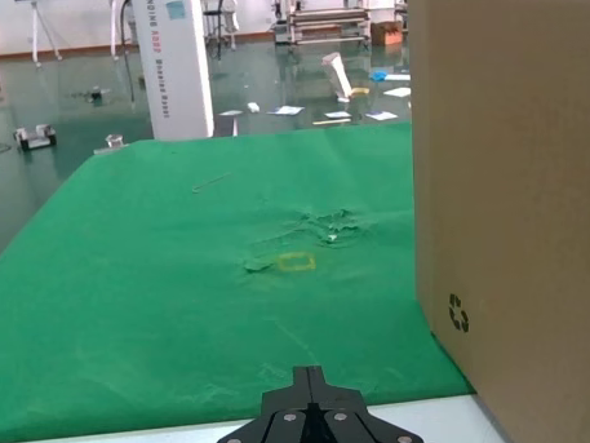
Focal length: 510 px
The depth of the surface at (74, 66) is 5723 mm.
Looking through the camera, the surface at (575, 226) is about 210 mm away.
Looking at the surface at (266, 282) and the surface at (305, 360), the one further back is the surface at (266, 282).
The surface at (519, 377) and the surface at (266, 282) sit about 246 mm from each other.
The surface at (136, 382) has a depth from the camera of 363 mm.
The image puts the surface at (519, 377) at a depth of 273 mm.
